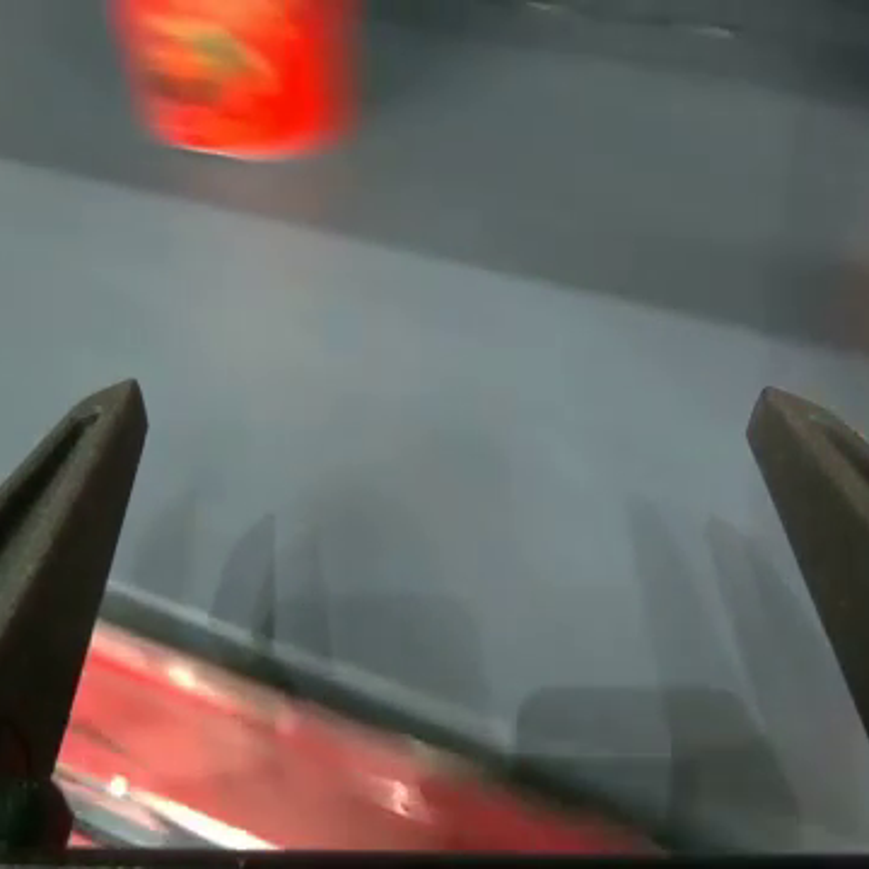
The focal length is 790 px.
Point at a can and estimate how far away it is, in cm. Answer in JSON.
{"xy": [237, 61], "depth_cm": 26.9}
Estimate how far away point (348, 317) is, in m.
0.232
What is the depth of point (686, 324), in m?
0.229
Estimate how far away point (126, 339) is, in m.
0.229
